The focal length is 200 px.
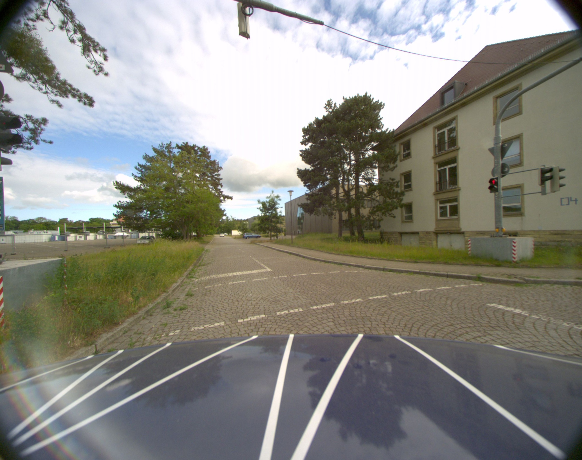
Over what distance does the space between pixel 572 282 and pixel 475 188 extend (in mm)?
13718

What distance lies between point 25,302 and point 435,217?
2467 cm

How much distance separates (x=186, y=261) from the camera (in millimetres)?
11076

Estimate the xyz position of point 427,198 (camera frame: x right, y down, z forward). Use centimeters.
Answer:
(1354, -339, 2045)

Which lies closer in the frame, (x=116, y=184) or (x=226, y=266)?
(x=226, y=266)

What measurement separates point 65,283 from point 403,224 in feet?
84.8

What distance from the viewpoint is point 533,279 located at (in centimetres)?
627

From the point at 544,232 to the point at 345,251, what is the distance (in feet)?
43.1

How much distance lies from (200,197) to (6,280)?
29375mm

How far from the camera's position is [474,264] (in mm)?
8063

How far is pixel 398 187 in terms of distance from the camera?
21.1 m

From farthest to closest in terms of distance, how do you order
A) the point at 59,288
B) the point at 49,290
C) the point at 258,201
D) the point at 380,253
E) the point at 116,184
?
the point at 116,184 > the point at 258,201 > the point at 380,253 > the point at 59,288 > the point at 49,290

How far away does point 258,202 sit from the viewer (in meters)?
31.5

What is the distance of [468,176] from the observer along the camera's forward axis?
55.9 feet

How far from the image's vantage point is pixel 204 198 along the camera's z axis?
30320 mm

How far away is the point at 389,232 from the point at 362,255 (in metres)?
16.2

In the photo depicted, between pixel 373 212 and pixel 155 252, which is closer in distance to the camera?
pixel 155 252

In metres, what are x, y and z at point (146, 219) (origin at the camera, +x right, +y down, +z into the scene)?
(-23.83, -2.14, 33.32)

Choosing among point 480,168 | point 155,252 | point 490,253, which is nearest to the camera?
point 490,253

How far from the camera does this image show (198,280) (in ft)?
25.5

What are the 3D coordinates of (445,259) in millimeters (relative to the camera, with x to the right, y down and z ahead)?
(6663, 1169, 8881)

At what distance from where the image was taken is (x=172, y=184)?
28779mm

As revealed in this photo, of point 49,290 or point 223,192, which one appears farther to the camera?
point 223,192
